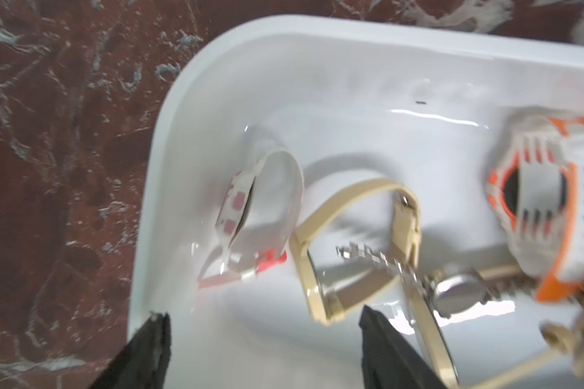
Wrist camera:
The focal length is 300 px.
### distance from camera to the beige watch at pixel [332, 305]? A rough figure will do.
15 centimetres

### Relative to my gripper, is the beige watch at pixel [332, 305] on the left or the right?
right

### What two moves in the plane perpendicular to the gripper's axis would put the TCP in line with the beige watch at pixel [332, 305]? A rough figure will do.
3 centimetres right, then 4 centimetres down

